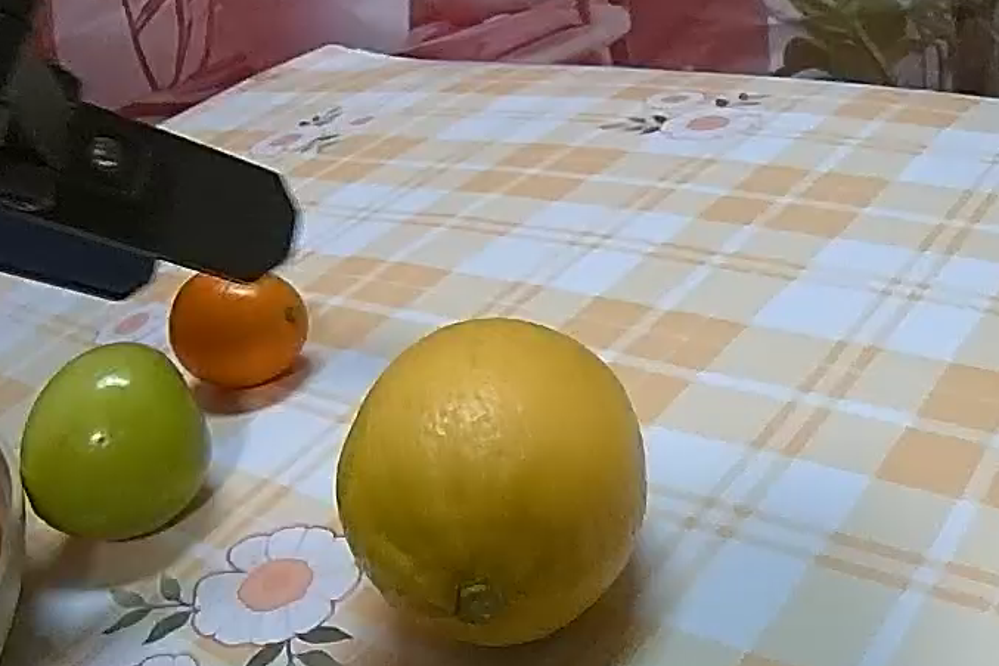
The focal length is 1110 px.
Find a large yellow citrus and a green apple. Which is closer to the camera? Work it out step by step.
Large yellow citrus: pixel (489, 467), depth ≈ 17.5 cm
Green apple: pixel (111, 454), depth ≈ 23.2 cm
Depths: 17.5 < 23.2
Closer to the camera: large yellow citrus
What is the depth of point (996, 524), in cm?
20.8
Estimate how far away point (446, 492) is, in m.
0.17
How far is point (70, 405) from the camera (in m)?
0.23
